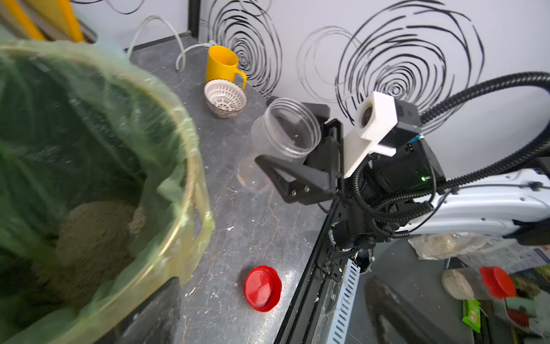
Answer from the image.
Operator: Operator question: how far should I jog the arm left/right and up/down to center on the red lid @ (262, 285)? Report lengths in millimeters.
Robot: 21 millimetres left / 273 millimetres down
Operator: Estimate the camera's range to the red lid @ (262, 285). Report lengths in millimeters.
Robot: 386 millimetres
